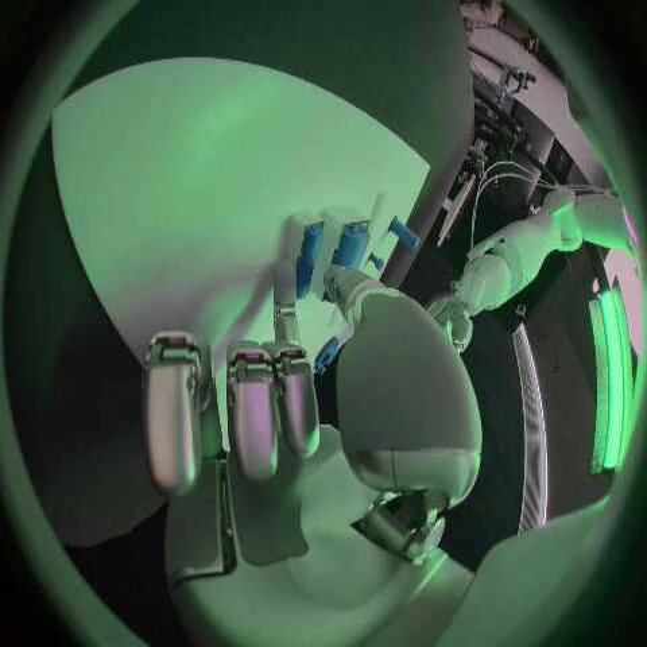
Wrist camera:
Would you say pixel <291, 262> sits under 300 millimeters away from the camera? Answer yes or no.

Yes.

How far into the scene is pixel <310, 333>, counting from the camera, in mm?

255 millimeters.

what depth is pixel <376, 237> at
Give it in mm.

223 millimeters.

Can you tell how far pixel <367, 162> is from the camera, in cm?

13.2 centimeters.

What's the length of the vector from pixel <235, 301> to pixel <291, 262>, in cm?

4.9 centimeters.

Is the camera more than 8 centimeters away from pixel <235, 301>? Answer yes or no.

Yes.

